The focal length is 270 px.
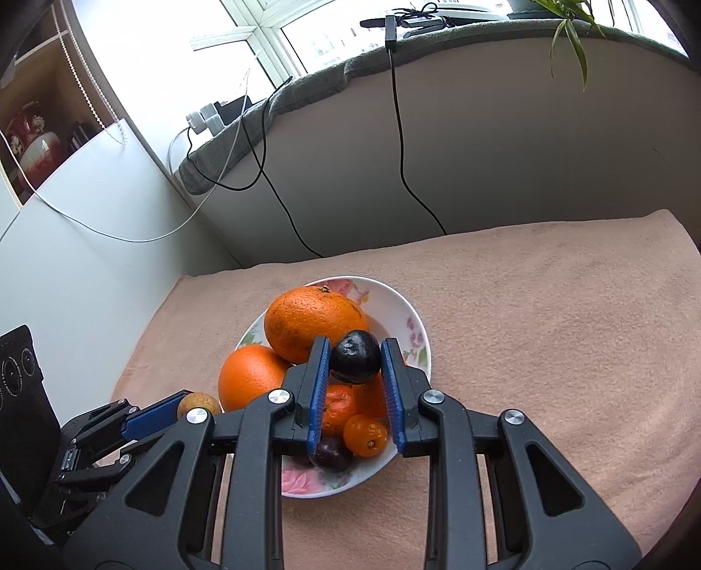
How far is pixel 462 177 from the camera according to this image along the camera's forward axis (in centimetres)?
33.3

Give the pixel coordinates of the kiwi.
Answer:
(197, 403)

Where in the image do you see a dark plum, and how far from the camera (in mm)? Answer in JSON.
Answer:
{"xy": [355, 355], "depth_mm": 110}

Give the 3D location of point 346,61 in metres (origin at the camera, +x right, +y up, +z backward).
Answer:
(-0.007, 0.271, -0.261)

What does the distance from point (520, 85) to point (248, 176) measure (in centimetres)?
44.2

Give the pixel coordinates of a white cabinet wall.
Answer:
(88,219)

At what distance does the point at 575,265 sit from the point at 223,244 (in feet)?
2.258

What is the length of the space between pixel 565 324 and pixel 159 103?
2.667ft

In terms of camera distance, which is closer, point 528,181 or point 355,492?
point 355,492

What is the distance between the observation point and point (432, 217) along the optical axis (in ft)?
1.293

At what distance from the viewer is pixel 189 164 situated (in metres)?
0.439

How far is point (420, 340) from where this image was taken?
0.163m

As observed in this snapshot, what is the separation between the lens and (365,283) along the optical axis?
0.714 ft

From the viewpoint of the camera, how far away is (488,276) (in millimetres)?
205

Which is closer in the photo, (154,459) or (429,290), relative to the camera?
(154,459)

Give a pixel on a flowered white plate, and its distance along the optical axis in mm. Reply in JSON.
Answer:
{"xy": [416, 333], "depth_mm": 168}

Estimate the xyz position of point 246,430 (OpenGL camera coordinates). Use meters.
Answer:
(-0.029, -0.042, -0.061)

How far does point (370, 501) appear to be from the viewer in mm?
127

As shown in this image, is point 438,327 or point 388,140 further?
point 388,140

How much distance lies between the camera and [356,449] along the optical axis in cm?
12.3

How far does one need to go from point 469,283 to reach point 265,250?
0.474 m
